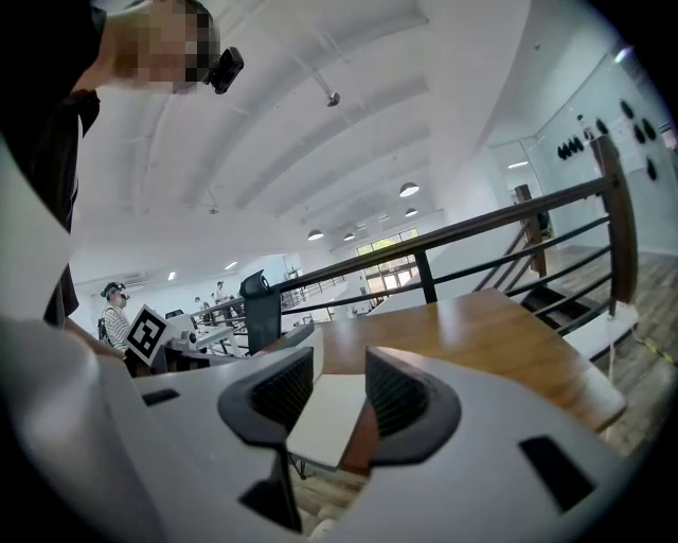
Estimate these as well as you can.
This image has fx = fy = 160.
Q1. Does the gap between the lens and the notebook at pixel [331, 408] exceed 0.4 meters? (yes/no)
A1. no

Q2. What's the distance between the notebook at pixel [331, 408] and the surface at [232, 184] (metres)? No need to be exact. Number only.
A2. 4.5

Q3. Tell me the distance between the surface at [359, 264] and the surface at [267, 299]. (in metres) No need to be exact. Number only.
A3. 0.6

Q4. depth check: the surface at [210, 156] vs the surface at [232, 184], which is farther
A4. surface at [232, 184]

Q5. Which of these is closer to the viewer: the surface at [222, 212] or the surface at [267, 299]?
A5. surface at [267, 299]

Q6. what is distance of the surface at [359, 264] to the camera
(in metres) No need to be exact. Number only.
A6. 0.9

